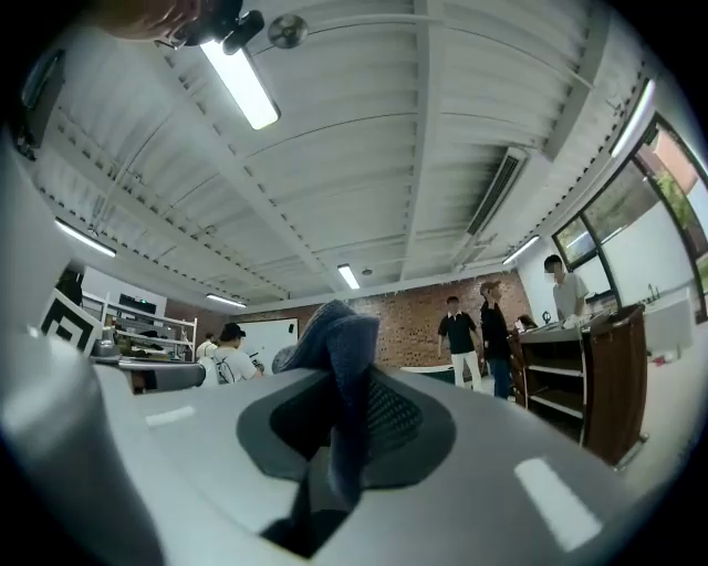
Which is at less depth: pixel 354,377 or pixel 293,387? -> It's pixel 293,387.
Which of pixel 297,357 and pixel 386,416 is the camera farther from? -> Pixel 297,357.
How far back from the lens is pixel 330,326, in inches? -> Around 3.6 inches.
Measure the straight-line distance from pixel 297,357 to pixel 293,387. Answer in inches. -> Estimated: 1.1 inches.
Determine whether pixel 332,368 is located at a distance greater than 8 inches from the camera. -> no
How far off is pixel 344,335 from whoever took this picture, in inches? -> The depth is 3.5 inches.
